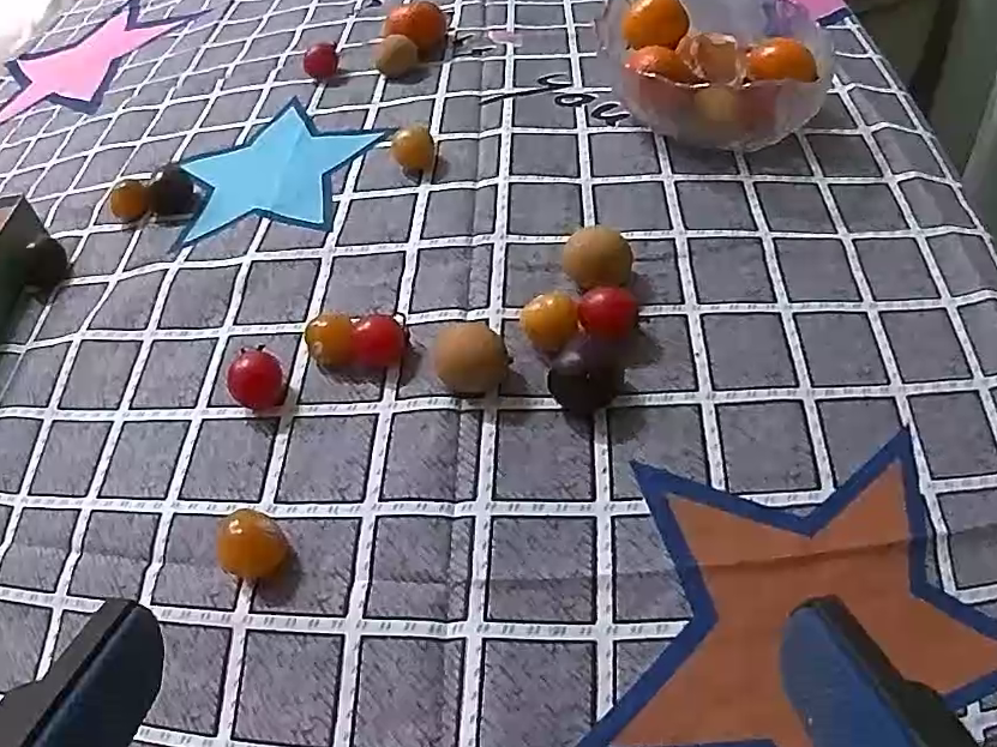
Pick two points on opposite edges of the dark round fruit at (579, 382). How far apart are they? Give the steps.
Physical span ~ 2.6 cm
Edges: (559, 403), (613, 349)
Span in the image = sqrt((613 - 559)**2 + (403 - 349)**2) = 76 px
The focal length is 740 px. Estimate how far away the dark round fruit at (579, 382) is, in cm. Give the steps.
Depth = focal length * physical span / span in the image = 740 * 2.6 / 76 = 25.3 cm
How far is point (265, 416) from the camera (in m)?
0.28
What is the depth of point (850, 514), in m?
0.22
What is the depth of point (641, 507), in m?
0.23
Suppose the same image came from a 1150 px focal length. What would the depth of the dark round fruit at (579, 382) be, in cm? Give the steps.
Depth = focal length * physical span / span in the image = 1150 * 2.6 / 76 = 39.3 cm
